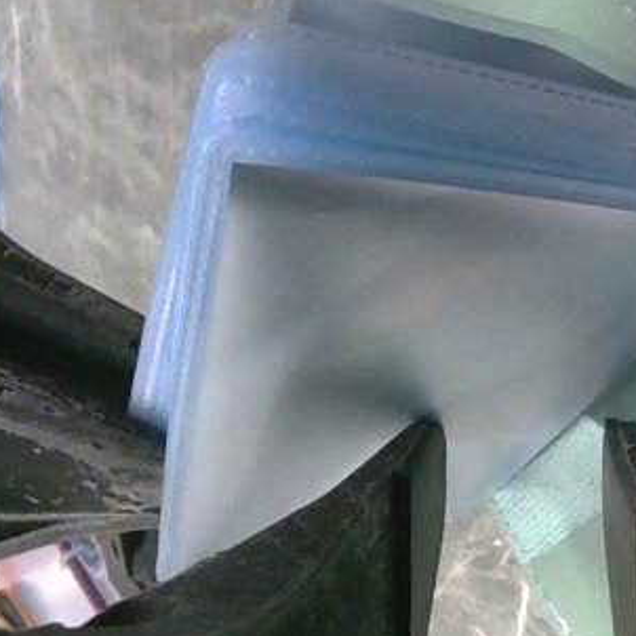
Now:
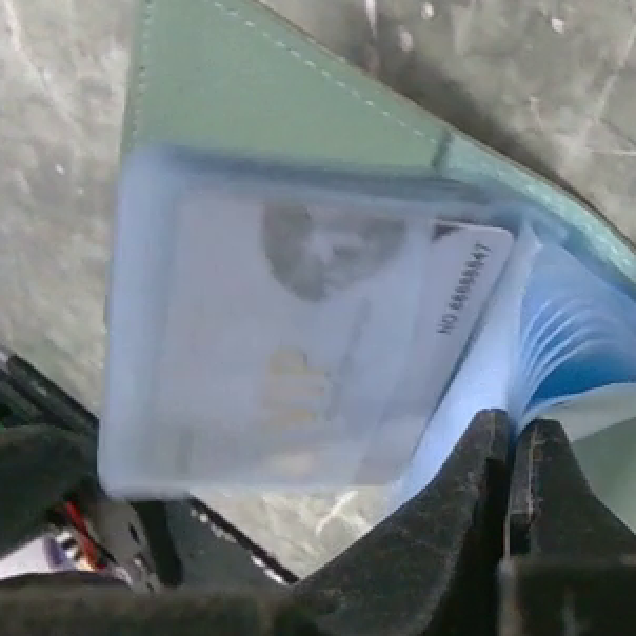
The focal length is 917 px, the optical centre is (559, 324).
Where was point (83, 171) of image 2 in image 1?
[89, 162]
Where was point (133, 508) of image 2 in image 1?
hidden
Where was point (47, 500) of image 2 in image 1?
moved
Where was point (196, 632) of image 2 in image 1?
on the gripper
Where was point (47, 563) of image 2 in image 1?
hidden
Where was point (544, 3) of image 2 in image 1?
hidden
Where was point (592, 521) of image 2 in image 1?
on the gripper
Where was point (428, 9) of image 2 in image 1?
hidden
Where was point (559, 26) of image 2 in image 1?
hidden
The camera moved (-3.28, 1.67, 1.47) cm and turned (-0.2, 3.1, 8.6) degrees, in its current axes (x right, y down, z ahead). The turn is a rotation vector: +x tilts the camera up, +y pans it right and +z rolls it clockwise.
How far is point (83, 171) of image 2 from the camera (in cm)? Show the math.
Same point in image 1: (89, 162)
Lens distortion: small
Without the rotation = (89, 162) rotated by (0.2, -3.1, -8.6) degrees = (4, 232)
Shift in x = 4 − 83 = -79 px
Pixels from centre = 4 − 559 = -555 px
Depth = (focal length × move right − pixels from centre × move ahead) / shift = (917 × (-3.28) − (-555) × 1.47) / (-79) = (-3007.76 − (-815.85)) / (-79) = -2191.91 / (-79) = 27.7 cm
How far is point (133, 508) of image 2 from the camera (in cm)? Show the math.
Same point in image 1: hidden, so can't triangulate
Depth by eye ≈ 35.3 cm
